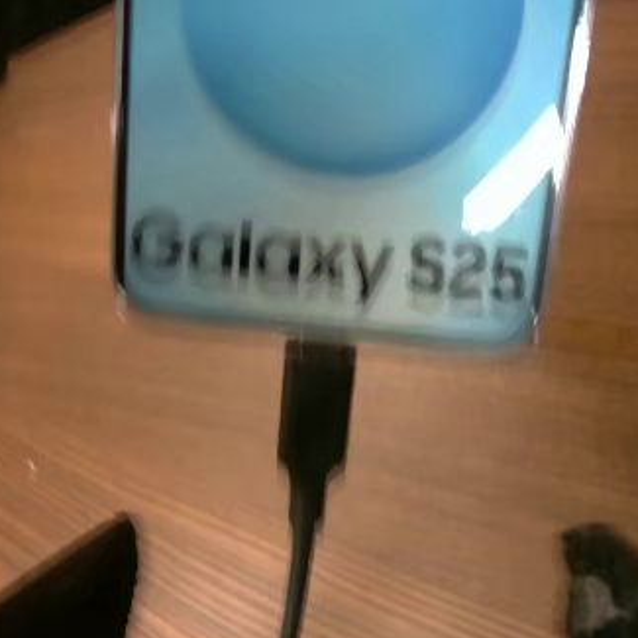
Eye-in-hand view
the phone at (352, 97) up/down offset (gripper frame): 2.4 inches up
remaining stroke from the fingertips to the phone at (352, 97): 1.3 inches
